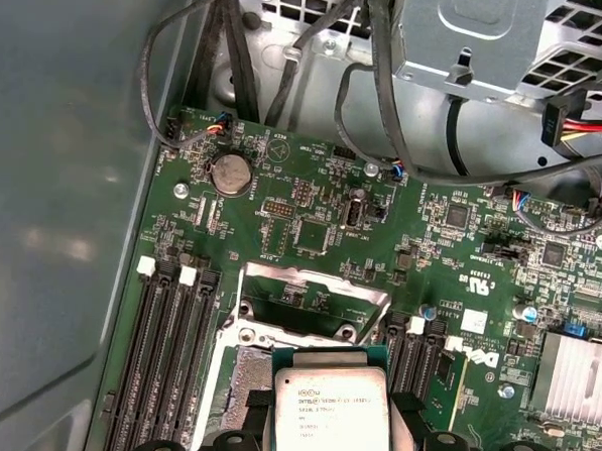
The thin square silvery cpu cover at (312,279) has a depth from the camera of 210 millimetres.
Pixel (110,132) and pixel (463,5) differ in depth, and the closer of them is pixel (463,5).
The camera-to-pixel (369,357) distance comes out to 151 millimetres.
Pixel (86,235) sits 160 millimetres from the camera.
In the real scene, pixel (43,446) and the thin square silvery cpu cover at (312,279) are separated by 143 millimetres, point to point.
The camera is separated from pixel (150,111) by 176 millimetres.
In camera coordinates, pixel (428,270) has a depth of 214 millimetres.
